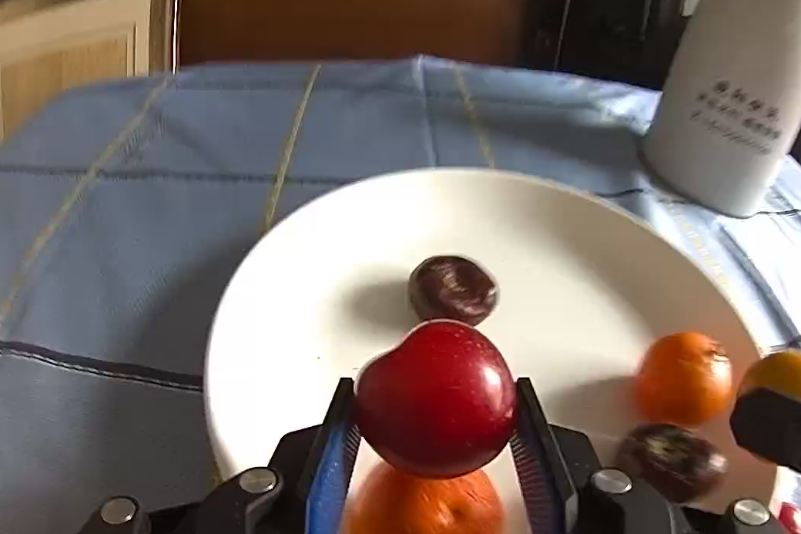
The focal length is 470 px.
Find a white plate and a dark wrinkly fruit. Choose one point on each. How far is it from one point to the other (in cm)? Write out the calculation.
White plate: at (594, 246), depth ≈ 27.2 cm
Dark wrinkly fruit: at (452, 290), depth ≈ 21.6 cm
Offset in the image plane ≈ 9.1 cm
Depth offset = 27.2 - 21.6 = 5.6 cm
Distance = √(offset in the image plane² + depth offset²) = √(9.1² + 5.6²) = 10.7 cm
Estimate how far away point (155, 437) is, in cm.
16.6
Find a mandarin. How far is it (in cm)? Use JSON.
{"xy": [685, 376], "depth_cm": 17.7}
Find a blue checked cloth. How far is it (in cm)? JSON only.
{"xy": [78, 246], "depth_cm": 23.4}
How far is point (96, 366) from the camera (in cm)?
18.3
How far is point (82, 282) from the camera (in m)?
0.216
